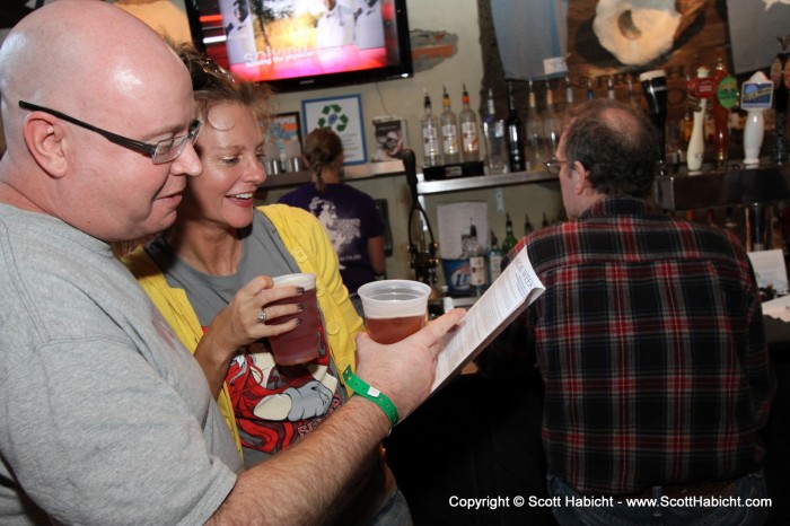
the surface at column 484, row 445 depth value - 5.5 feet
range to the plastic cup of beer at column 305, row 331 - 3.5 feet
depth of the bottle of vodka at column 515, row 134 - 7.4 feet
Euclidean distance the plastic cup of beer at column 305, row 331 to the bottle of vodka at column 515, row 134 - 4.4 feet
the surface at column 613, row 440 distance from lens - 4.2 feet
distance the surface at column 597, row 33 to the surface at column 587, row 143 - 3.3 feet
real distance the surface at column 613, row 440 to the surface at column 484, row 445 - 1.4 feet
